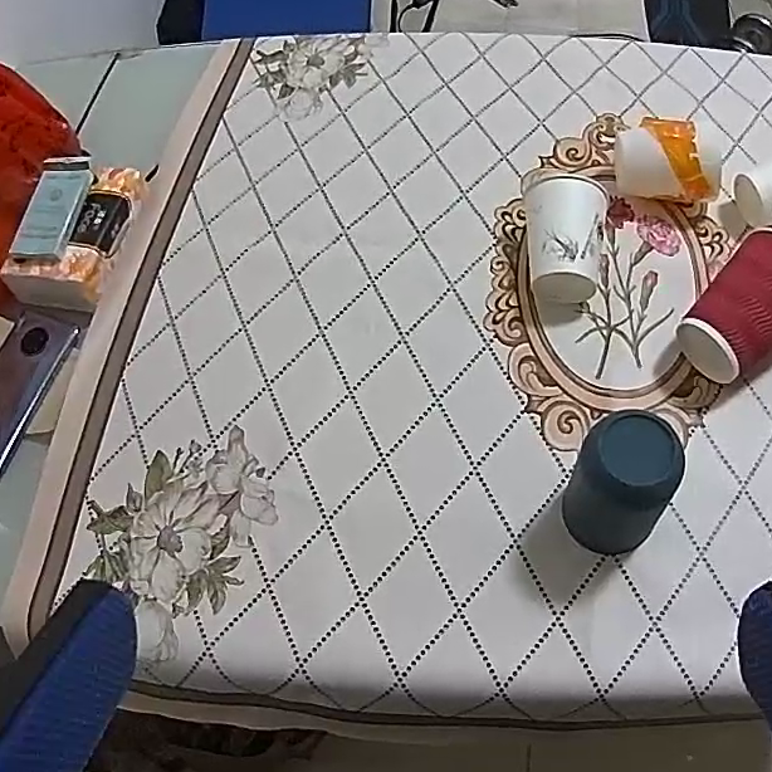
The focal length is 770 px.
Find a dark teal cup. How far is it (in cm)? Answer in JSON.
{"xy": [624, 482], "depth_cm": 43.4}
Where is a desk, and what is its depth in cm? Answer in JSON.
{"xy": [203, 316], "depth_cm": 63.2}
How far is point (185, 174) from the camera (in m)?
0.721
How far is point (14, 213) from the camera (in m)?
0.641
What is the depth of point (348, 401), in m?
0.586
